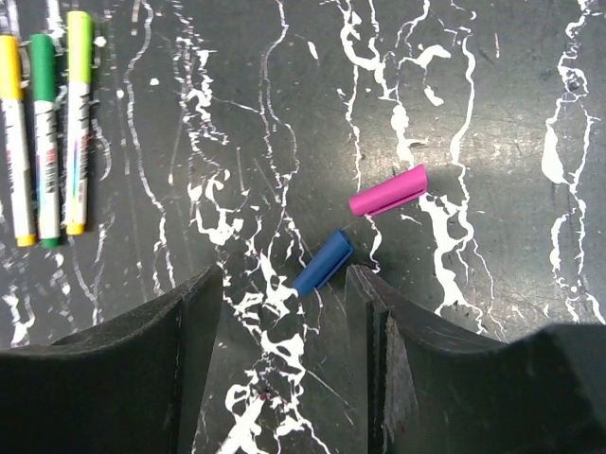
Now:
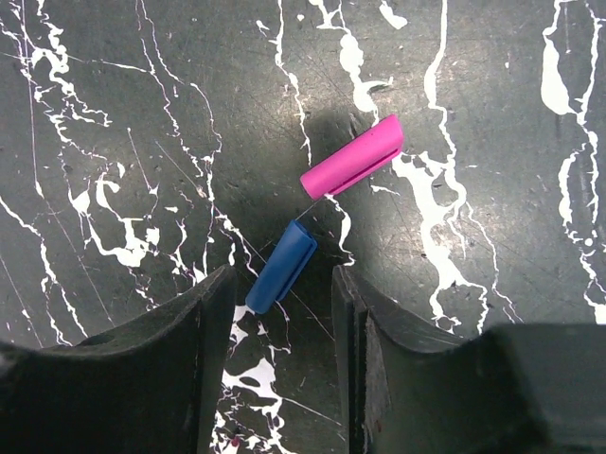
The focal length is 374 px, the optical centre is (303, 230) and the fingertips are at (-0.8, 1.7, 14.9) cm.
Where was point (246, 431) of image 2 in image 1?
[272, 392]
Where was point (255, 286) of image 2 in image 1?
[301, 275]
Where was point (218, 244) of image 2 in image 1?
[281, 238]
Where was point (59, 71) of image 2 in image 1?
[203, 105]
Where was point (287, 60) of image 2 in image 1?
[354, 117]
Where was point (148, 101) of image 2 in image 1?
[254, 132]
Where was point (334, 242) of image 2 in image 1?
[366, 252]
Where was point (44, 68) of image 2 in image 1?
[194, 102]
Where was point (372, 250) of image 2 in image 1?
[394, 263]
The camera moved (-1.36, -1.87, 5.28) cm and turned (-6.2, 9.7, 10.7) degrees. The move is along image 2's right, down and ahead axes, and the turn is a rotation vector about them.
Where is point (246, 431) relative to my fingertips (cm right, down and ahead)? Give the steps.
Same point in image 1: (272, 392)
Lens distortion: small
With the camera's turn undone = (272, 392) rotated by (6.2, -9.7, -10.7) degrees = (236, 358)
Parallax in y = 358 - 431 = -73 px
Pixels from centre = 358 - 230 = 128 px
Depth = (focal length * move down - pixels from centre * move ahead) / parallax = (374 * (-1.87) - 128 * 5.28) / (-73) = (-699.38 - 675.84) / (-73) = -1375.22 / (-73) = 18.8 cm
Right of the camera = (x - centre x) * depth / focal length = (246 - 303) * 18.8 / 374 = -2.9 cm
Down from the camera = (y - centre y) * depth / focal length = (431 - 230) * 18.8 / 374 = 10.1 cm
Offset = (right, down, depth) - fingertips = (-2.9, 10.1, 18.8) - (-0.8, 1.7, 14.9) = (-2.1, 8.4, 3.9) cm
Would the fingertips close on that exact spot? no
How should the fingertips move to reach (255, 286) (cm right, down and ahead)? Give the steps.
Same point in image 1: (301, 275)
Lens distortion: small
With the camera's turn undone = (301, 275) rotated by (6.2, -9.7, -10.7) degrees = (242, 240)
Parallax in y = 240 - 286 = -46 px
Pixels from centre = 240 - 230 = 10 px
Depth = (focal length * move down - pixels from centre * move ahead) / parallax = (374 * (-1.87) - 10 * 5.28) / (-46) = (-699.38 - 52.8) / (-46) = -752.18 / (-46) = 16.4 cm
Right of the camera = (x - centre x) * depth / focal length = (255 - 303) * 16.4 / 374 = -2.1 cm
Down from the camera = (y - centre y) * depth / focal length = (286 - 230) * 16.4 / 374 = 2.5 cm
Offset = (right, down, depth) - fingertips = (-2.1, 2.5, 16.4) - (-0.8, 1.7, 14.9) = (-1.3, 0.8, 1.5) cm
Would the fingertips close on that exact spot? maybe
